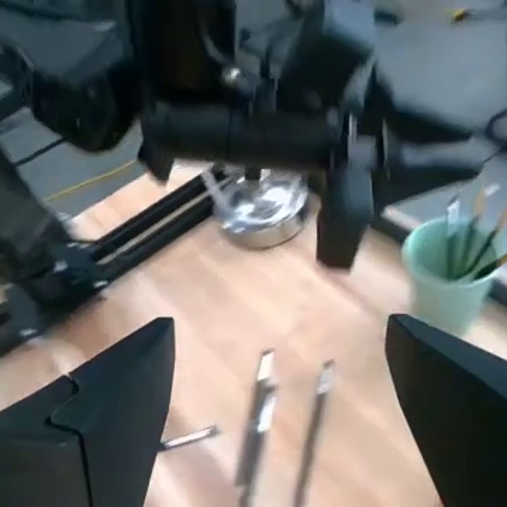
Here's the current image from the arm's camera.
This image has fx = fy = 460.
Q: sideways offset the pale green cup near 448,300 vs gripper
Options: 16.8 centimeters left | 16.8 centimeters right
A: 16.8 centimeters right
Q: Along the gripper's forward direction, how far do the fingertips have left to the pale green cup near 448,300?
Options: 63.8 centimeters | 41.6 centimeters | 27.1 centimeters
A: 27.1 centimeters
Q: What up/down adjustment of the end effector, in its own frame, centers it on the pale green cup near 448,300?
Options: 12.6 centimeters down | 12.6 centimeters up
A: 12.6 centimeters down
